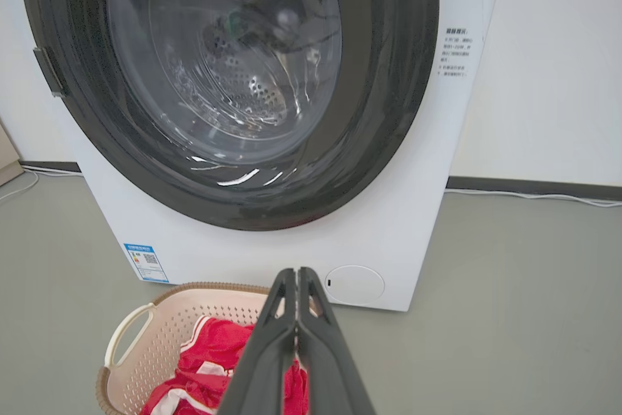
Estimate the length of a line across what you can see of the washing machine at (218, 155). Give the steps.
Real span ~ 64.1 cm
Opposite edges: (74, 155), (453, 155)
Span in pixels = 453 - 74 = 379 px
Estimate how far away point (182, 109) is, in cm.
49.2
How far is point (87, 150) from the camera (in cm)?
55.0
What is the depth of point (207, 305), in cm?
57.9
